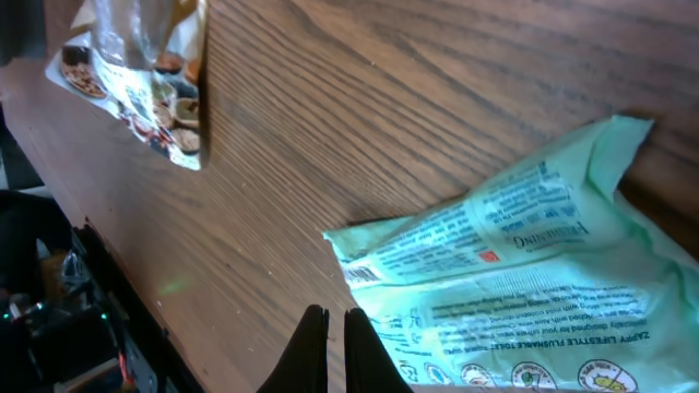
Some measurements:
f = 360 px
What's the sideways correction so the jaws line up with the teal packet?
Answer:
0.052 m right.
Is the bag located at (127, 61) found on the right side of the jaws from the camera's view?
Answer:
No.
The bag located at (127, 61) — how far ahead of the fingertips along the approach axis?
Answer:
0.144 m.
Would you say the barcode is less than 0.1 m from the gripper's fingertips?
Answer:
Yes.
Which vertical adjustment, up or down in the camera picture, aims the jaws straight at the bag located at (127, 61)?
Answer:
Up.
How much does the wrist need to advance for the fingertips to be even with the teal packet?
Answer:
0.009 m.
